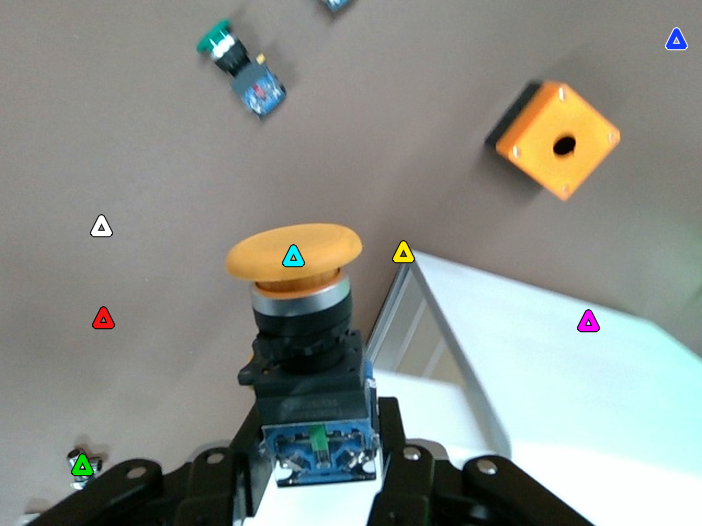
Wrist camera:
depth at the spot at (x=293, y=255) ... 0.12m
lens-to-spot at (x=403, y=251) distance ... 0.49m
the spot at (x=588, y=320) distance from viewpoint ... 0.48m
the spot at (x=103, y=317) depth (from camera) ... 0.50m
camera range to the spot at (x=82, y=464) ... 0.59m
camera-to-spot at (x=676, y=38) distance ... 0.40m
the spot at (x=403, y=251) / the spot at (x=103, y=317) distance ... 0.36m
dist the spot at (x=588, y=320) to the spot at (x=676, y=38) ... 0.29m
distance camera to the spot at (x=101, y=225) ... 0.44m
